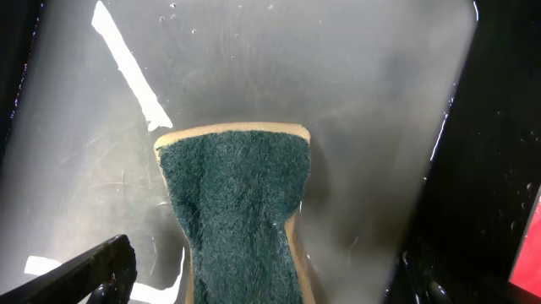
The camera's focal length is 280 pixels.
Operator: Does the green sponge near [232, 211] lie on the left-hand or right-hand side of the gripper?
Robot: left
